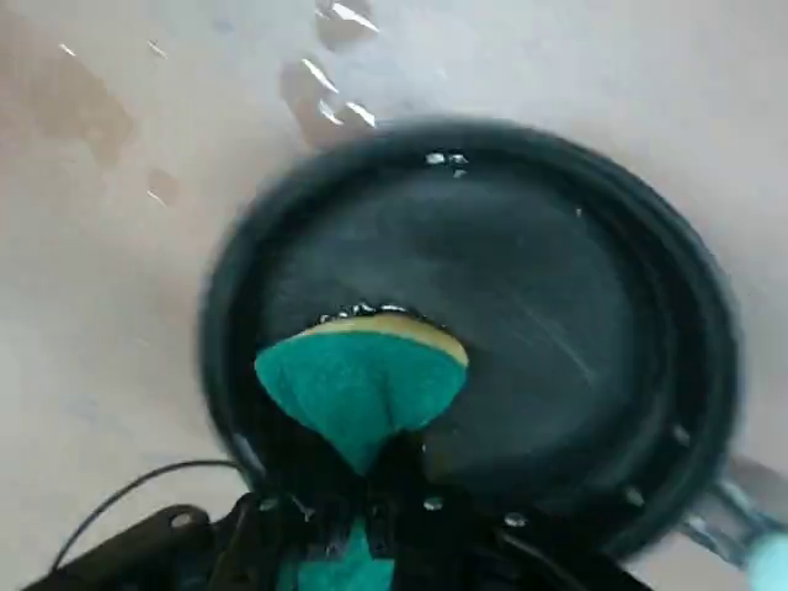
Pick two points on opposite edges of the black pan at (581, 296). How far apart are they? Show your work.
Real size ≈ 16.1 cm
Edges: (215, 270), (738, 376)
Size in pixels = √((738 - 215)² + (376 - 270)²) = 534 px
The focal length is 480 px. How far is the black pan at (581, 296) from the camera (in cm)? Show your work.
Distance from the camera = focal length · real size / size in pixels = 480 · 16.1 / 534 = 14.5 cm
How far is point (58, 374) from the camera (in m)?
0.210
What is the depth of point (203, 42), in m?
0.150
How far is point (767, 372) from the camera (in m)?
0.151
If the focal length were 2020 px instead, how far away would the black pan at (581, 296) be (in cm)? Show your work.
Distance from the camera = focal length · real size / size in pixels = 2020 · 16.1 / 534 = 60.9 cm
